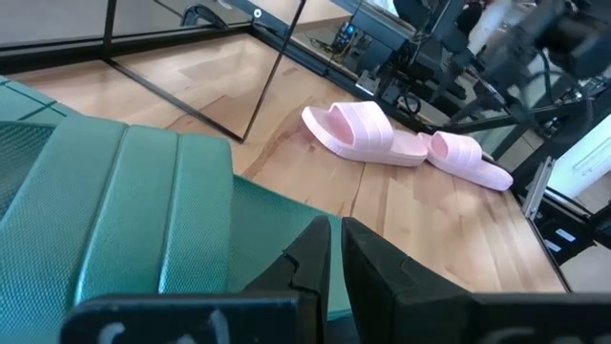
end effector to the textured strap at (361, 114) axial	39.4cm
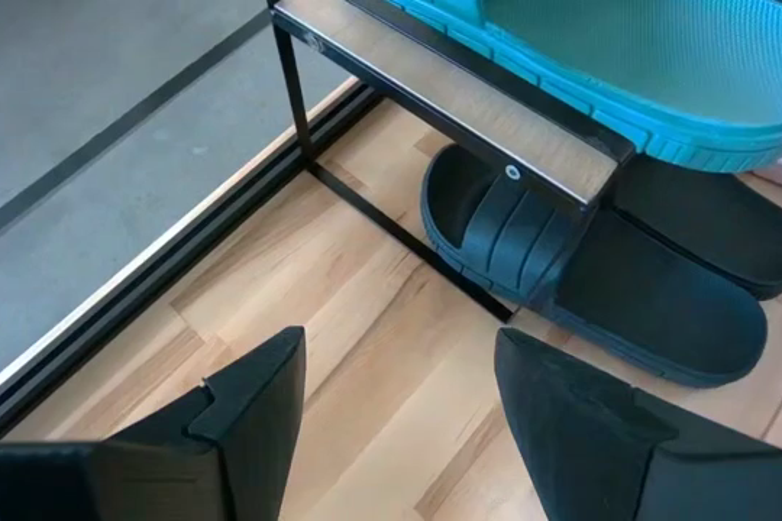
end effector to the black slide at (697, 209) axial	23.4cm
